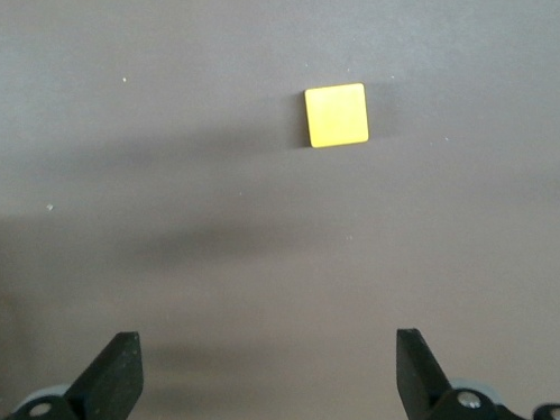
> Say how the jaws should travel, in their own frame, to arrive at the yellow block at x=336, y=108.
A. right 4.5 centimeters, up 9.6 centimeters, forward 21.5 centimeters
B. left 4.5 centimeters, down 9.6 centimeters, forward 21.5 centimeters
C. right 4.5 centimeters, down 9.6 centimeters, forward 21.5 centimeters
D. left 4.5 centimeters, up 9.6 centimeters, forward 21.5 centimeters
A
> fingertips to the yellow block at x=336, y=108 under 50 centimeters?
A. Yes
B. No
A
